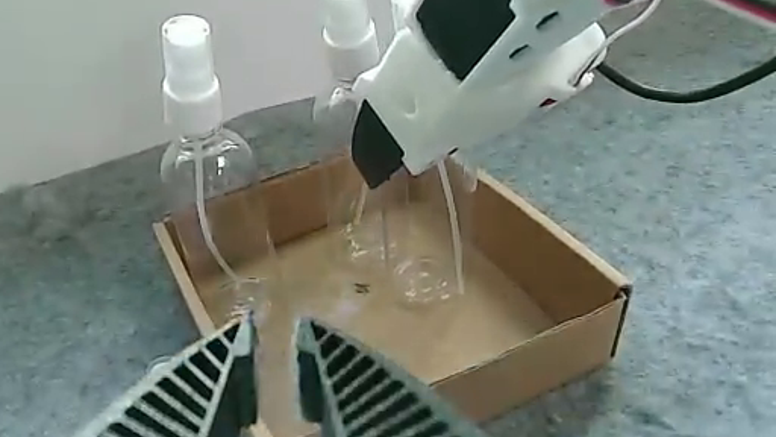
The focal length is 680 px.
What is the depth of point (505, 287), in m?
0.322
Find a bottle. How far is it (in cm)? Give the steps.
Position in the image: (208, 161)
Endpoints: (161, 178), (254, 158)
Apparent size = √((254 - 161)² + (178 - 158)²) = 95 px
Physical size ≈ 4.0 cm
Depth = focal length × physical size / apparent size = 680 × 4.0 / 95 = 28.6 cm
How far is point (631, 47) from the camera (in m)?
0.497
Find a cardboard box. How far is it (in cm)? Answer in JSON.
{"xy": [538, 319], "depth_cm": 30.4}
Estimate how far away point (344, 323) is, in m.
0.319
